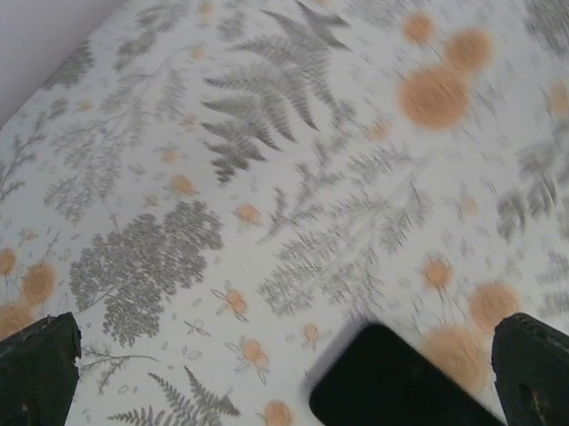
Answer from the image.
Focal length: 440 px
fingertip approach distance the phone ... 0.118 m
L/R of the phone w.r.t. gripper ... right
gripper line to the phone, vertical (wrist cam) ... down by 0.156 m
